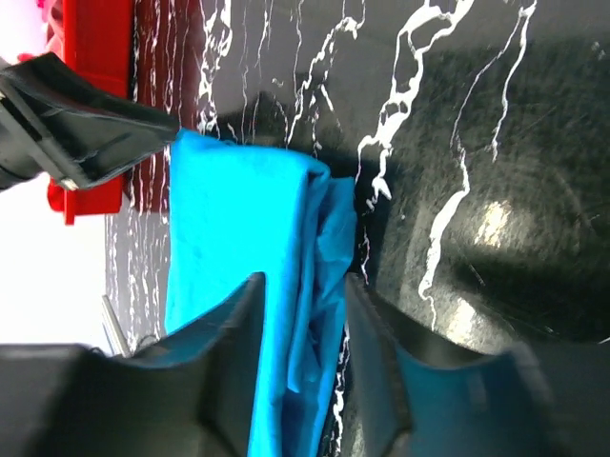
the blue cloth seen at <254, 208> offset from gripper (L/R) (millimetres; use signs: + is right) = -29
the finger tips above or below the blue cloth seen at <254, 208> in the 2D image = below
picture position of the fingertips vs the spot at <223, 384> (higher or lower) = higher
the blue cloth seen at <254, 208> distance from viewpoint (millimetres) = 217
